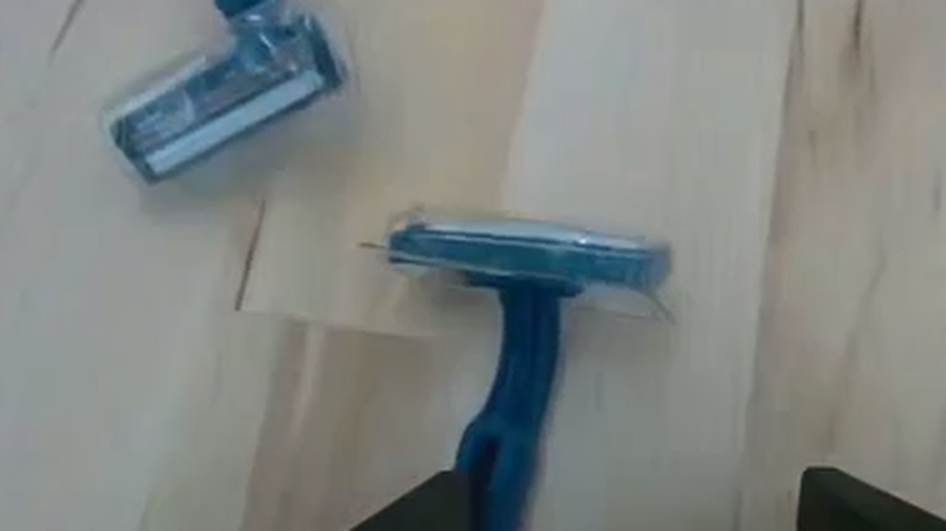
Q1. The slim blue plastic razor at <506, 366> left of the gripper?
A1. Yes.

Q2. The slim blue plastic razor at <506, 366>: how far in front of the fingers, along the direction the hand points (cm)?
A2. 1.8 cm.

